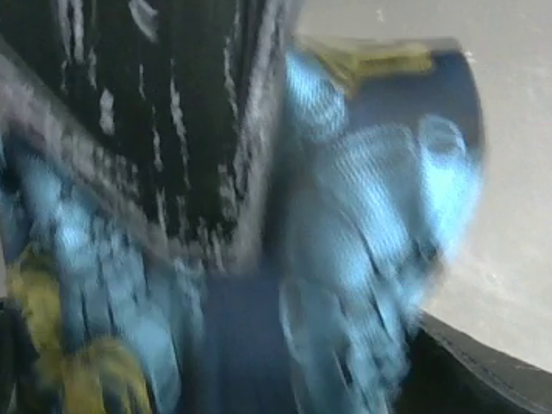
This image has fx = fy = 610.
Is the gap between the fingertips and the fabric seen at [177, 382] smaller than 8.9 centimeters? yes
